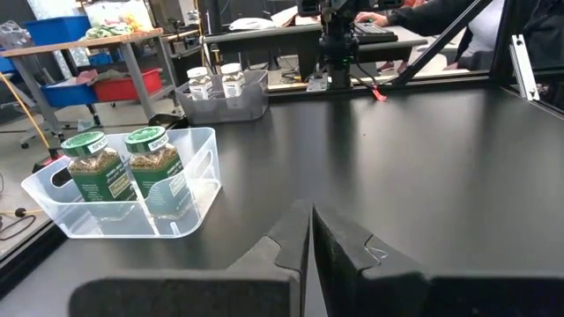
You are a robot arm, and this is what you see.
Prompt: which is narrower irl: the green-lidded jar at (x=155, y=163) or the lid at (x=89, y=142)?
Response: The lid.

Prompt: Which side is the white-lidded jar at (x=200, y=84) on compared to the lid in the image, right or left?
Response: Right.

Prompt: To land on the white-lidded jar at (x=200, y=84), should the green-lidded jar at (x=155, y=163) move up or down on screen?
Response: Up.

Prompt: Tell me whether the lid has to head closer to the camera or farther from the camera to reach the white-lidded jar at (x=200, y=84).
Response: Farther.

